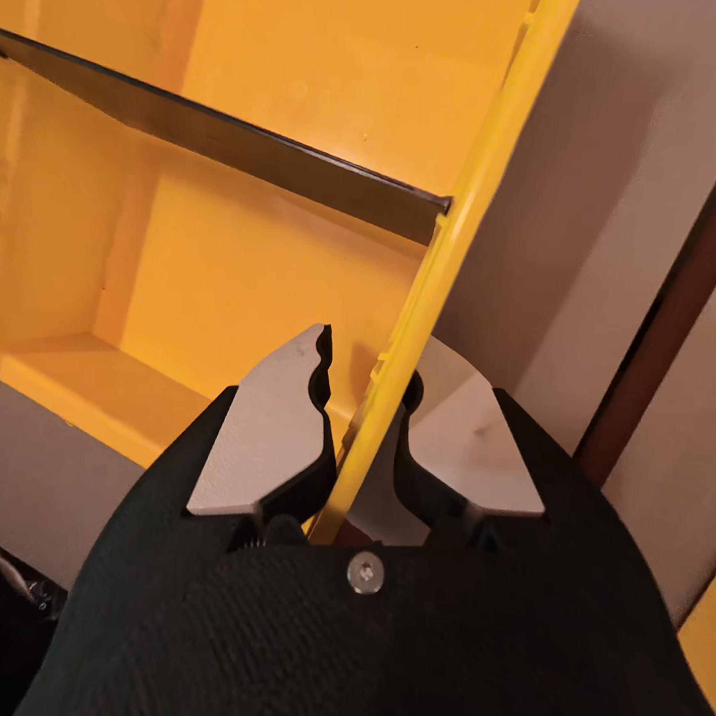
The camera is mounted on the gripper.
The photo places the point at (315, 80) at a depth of 16.1 cm.
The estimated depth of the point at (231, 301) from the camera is 19.3 cm.
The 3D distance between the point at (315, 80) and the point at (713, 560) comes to 32.6 cm.
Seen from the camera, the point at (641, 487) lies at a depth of 17.1 cm.
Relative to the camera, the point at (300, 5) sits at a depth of 15.7 cm.
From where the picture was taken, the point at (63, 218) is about 17.7 cm away.
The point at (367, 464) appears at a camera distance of 9.0 cm.
